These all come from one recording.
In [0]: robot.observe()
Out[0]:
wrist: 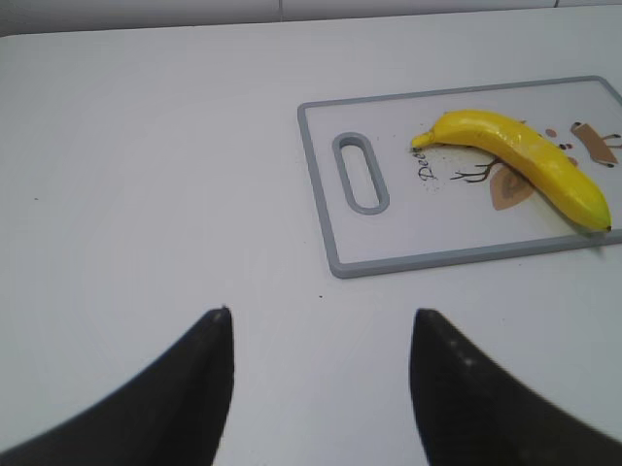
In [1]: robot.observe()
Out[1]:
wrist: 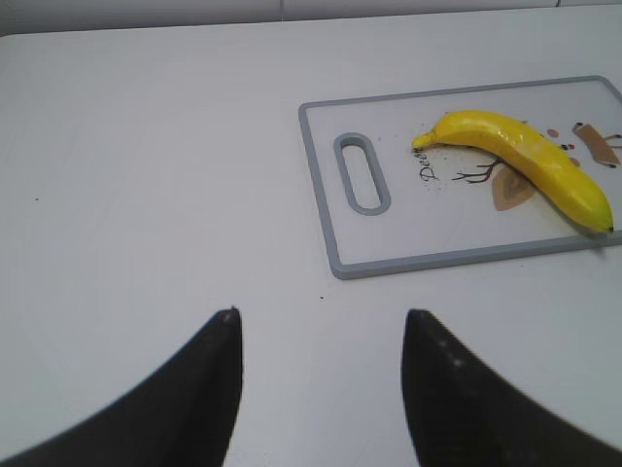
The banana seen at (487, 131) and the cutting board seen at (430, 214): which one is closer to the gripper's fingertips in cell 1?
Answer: the cutting board
